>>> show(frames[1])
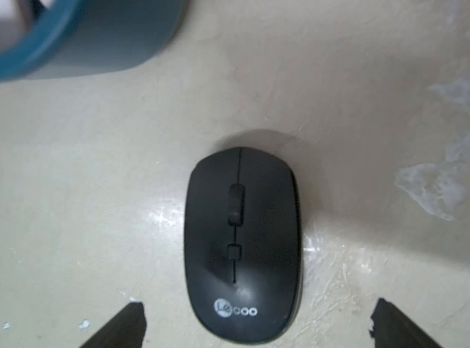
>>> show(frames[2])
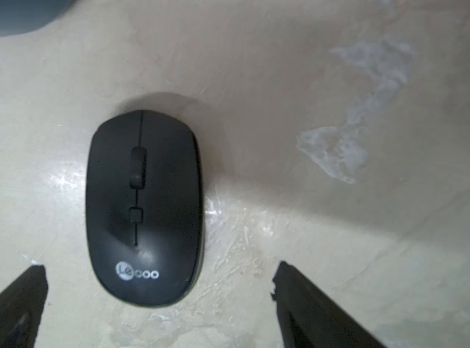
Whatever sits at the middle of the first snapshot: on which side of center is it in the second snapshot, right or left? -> Left.
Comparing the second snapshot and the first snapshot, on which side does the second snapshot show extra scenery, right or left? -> Right.
